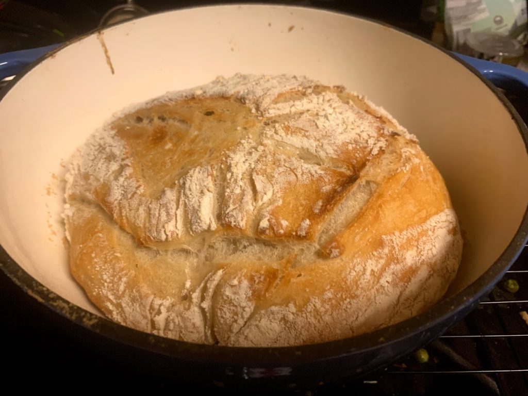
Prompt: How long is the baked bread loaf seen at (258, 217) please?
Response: It measures roughly 20.3 cm.

